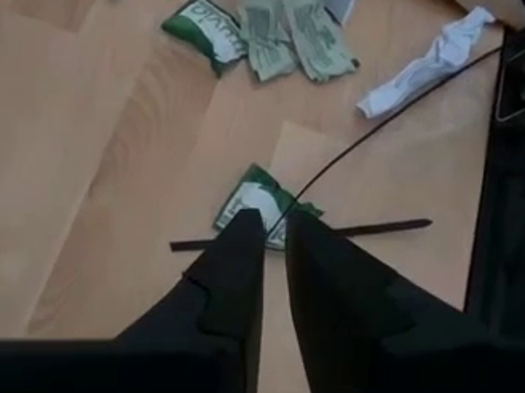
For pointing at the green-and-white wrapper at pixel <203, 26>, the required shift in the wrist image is up.
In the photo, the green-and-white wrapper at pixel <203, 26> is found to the left of the gripper.
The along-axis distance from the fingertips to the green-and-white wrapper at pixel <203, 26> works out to 0.203 m.
